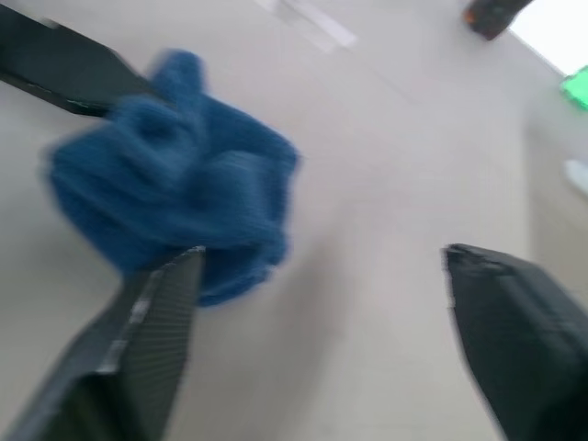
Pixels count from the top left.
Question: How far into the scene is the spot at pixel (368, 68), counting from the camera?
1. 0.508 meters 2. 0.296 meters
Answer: 2. 0.296 meters

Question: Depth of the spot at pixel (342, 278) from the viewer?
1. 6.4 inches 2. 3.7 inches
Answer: 1. 6.4 inches

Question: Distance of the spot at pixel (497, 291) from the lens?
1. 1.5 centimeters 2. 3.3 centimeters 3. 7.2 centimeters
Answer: 3. 7.2 centimeters

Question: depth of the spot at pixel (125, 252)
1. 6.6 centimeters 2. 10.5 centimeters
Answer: 2. 10.5 centimeters

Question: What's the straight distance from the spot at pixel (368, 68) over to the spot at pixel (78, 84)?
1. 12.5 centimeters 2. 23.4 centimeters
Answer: 2. 23.4 centimeters

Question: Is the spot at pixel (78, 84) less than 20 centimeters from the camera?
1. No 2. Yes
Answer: 2. Yes

